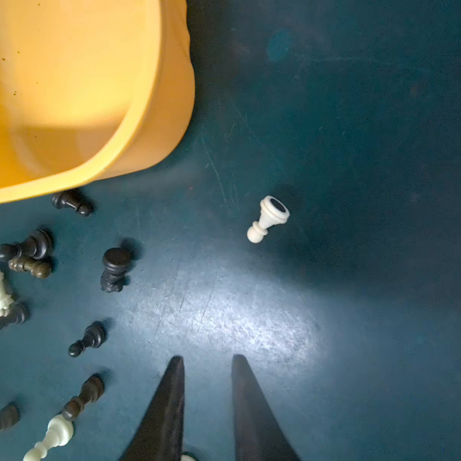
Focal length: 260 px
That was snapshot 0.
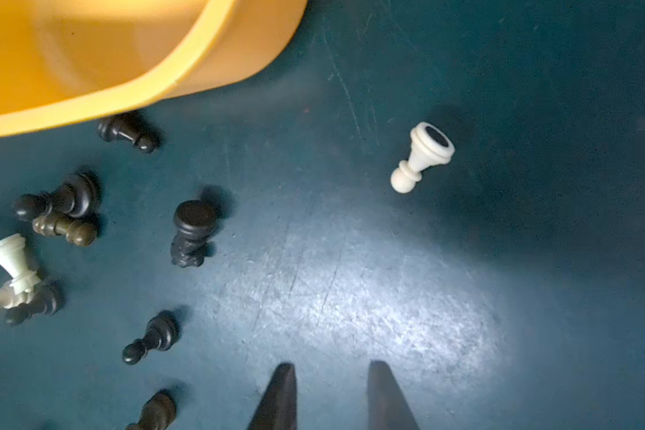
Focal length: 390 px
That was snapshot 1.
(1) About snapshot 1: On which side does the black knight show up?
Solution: Left
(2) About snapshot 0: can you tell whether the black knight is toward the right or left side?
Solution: Left
